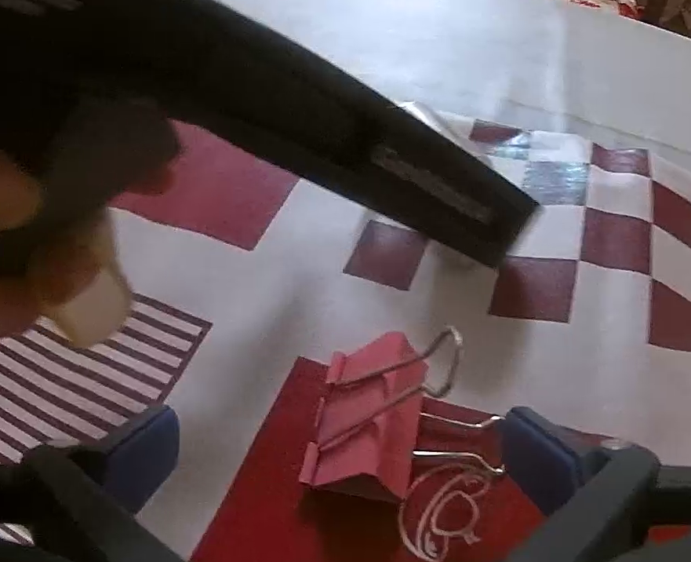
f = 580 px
[request] What's the range from the camera to point 507,270? Roughly is fine. Write numbers in words.
[reply] Twenty-four centimetres
[request] Straight-line distance, point 76,264 to point 220,335? Roughly is fine. Write numbers in words.
[reply] Nine centimetres
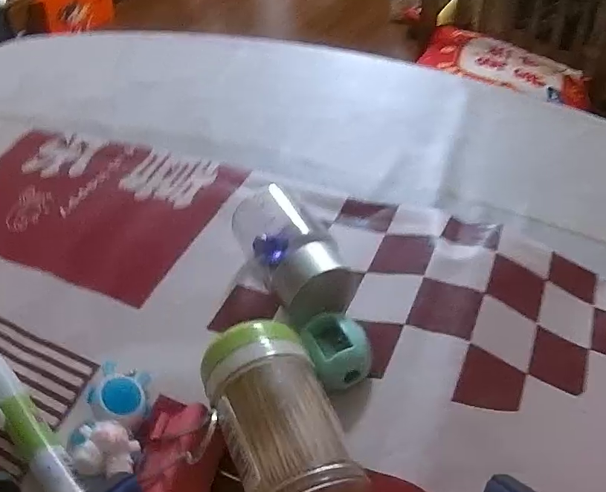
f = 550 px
[request] What's the range from the camera to point 79,461? Roughly is fine. Write numbers in words.
[reply] Twenty centimetres
[request] Straight-line distance, point 119,142 to point 87,414? Roughly is fine. Write numbers in words.
[reply] Twenty-three centimetres
